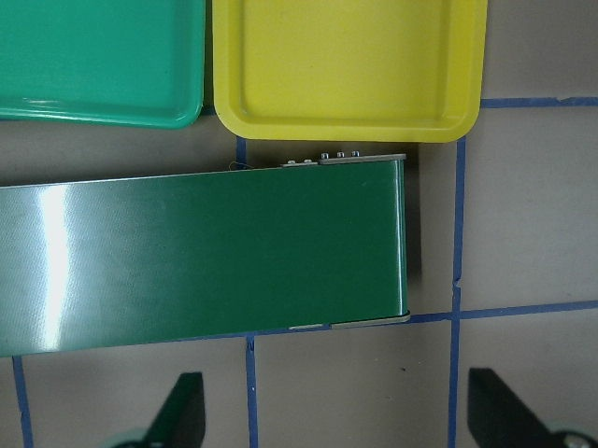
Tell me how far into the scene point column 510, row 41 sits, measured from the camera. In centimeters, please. 46.0 cm, roughly.
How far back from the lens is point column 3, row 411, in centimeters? I'd say 46.0 cm.
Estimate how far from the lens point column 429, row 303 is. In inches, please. The depth is 19.5 in.
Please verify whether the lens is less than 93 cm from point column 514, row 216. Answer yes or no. yes
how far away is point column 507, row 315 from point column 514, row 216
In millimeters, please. Best guess: 118 mm.
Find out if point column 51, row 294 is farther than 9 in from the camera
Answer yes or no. yes
